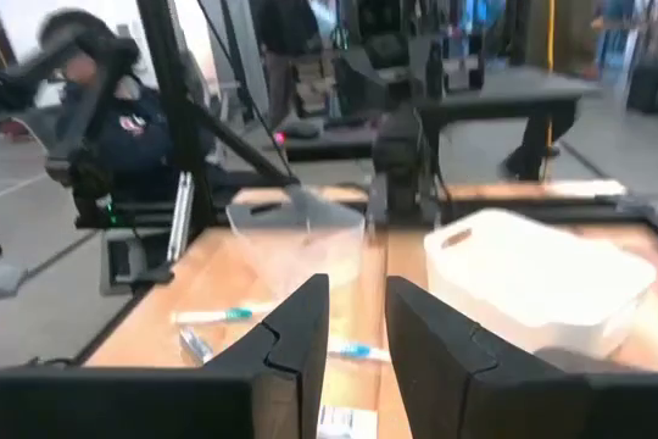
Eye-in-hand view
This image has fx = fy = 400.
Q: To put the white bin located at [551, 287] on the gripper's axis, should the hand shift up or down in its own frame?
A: down
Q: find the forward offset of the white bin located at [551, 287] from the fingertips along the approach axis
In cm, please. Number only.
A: 31.5
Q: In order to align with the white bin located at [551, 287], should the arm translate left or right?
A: right
